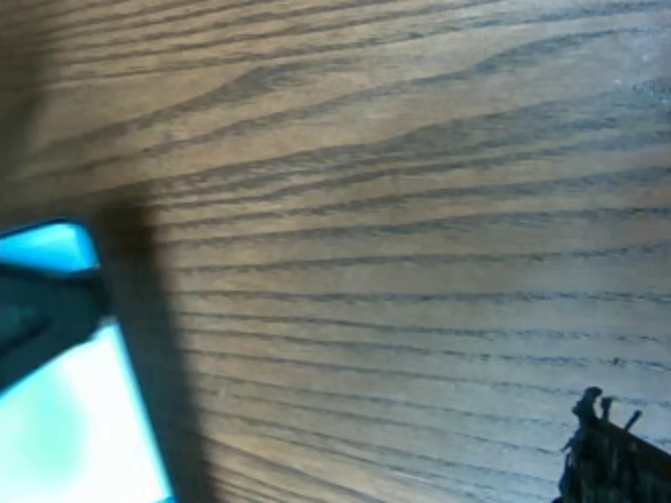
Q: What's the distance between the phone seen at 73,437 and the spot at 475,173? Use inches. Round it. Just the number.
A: 6
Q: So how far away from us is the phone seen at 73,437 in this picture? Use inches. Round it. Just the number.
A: 8
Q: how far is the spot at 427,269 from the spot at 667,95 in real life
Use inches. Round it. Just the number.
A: 3
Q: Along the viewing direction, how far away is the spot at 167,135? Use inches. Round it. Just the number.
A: 8
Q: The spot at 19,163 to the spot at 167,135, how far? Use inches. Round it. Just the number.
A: 3
